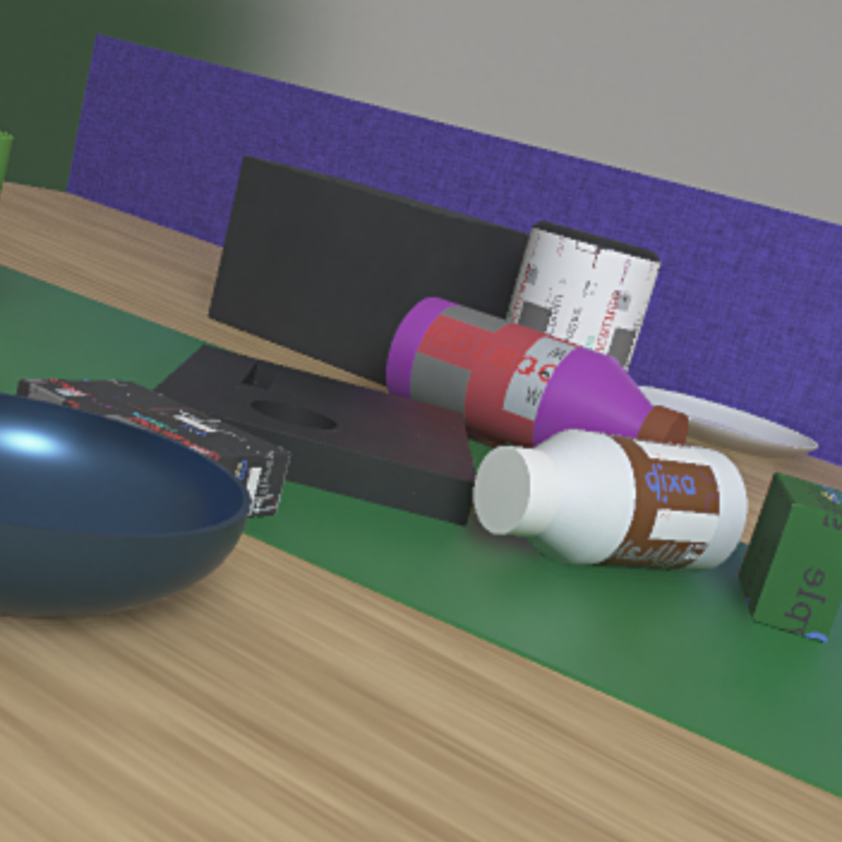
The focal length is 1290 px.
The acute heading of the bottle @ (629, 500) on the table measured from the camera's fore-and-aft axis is 54 deg.
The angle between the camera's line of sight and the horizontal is 10 deg.
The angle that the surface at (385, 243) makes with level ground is 90 deg.
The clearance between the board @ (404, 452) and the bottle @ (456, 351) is 0.019m.
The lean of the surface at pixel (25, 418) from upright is 8 deg.
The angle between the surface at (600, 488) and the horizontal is 66 deg.
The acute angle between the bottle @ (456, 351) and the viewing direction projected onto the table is 60 deg.
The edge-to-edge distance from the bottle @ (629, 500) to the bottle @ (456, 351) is 0.077m.
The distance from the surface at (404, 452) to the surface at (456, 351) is 0.149m.
